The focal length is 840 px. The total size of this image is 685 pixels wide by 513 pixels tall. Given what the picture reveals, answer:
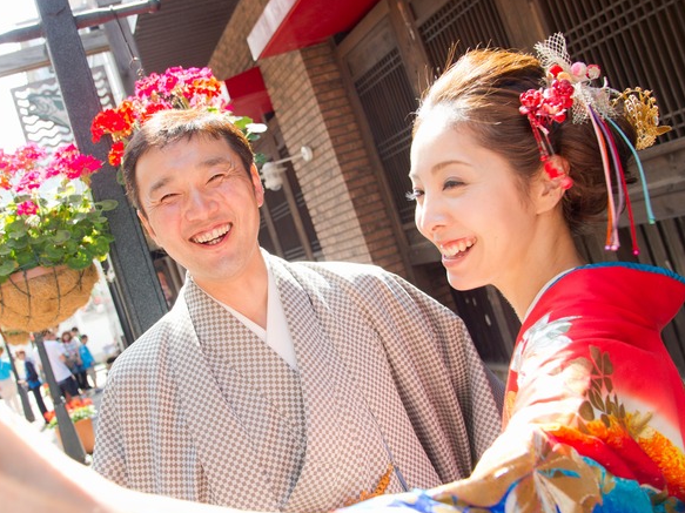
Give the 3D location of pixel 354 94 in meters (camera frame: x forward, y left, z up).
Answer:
(7.31, -0.10, 1.42)

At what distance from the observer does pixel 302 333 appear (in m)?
2.07

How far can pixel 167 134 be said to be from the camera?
7.57 ft

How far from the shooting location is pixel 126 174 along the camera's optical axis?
241cm

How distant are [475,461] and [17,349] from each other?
19.9 meters

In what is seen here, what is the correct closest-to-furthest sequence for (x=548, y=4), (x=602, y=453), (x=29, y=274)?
(x=602, y=453), (x=29, y=274), (x=548, y=4)

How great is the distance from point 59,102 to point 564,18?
4995 mm

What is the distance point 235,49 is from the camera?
29.9 ft

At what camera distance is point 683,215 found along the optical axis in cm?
440

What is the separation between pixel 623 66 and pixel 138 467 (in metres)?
3.36

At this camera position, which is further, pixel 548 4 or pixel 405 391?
pixel 548 4

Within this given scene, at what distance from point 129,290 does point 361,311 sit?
46.2 inches

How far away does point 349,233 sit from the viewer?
7.58 m

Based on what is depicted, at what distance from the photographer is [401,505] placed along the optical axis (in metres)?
0.90

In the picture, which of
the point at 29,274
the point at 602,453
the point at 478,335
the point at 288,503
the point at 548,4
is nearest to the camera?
the point at 602,453

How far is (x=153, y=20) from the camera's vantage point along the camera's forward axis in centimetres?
788

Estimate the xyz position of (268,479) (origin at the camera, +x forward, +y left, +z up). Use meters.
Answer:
(1.88, 0.17, -0.49)

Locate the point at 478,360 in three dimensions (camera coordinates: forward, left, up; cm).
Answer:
(216, -34, -26)

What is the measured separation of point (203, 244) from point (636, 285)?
1.16 m

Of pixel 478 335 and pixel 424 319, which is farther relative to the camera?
pixel 478 335

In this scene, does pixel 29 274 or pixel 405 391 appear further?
pixel 29 274

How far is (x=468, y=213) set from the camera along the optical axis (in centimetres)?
165

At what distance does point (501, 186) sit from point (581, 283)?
1.10 feet
